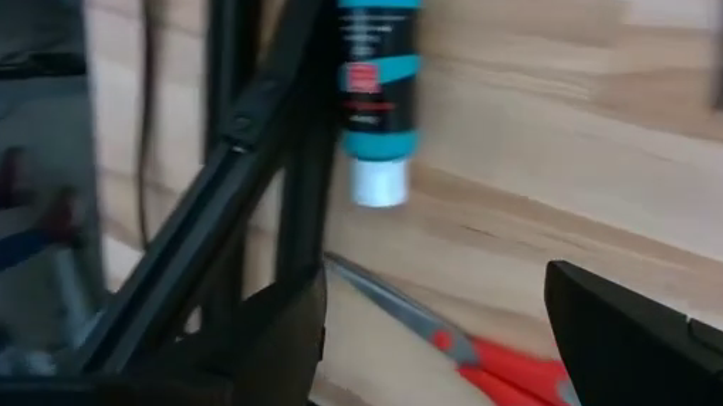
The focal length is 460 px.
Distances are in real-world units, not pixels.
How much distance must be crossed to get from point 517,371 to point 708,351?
20.3 cm

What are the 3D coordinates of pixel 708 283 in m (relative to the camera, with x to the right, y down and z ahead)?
(0.150, 0.035, 0.188)

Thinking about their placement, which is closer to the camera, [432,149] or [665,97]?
[665,97]

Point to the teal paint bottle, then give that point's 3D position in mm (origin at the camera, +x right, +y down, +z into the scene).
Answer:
(374, 80), at (6, -58, 215)

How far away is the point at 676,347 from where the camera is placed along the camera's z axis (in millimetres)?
62

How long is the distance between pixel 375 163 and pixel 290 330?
159 millimetres

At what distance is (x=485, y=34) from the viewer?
203 millimetres

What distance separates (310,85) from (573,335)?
17.0 cm

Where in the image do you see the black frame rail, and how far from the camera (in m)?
(245, 151), 0.204 m

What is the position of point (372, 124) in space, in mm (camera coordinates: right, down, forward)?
(6, -38, 223)

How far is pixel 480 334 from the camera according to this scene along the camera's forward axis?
0.26m

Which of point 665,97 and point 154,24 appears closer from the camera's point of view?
point 665,97

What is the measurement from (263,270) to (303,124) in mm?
132

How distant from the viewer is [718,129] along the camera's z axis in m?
0.17

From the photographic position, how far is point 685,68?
168 mm

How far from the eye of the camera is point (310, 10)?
0.22 m

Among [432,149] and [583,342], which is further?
[432,149]

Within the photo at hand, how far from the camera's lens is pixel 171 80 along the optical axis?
314 millimetres

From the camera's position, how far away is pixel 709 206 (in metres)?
0.18
